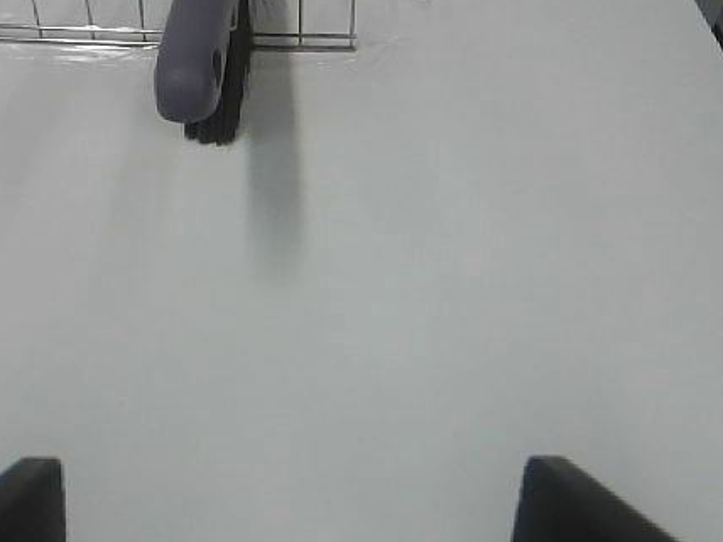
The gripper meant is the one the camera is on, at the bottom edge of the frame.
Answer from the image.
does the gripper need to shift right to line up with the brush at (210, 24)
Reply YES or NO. NO
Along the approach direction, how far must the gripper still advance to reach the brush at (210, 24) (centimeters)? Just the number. 30.4
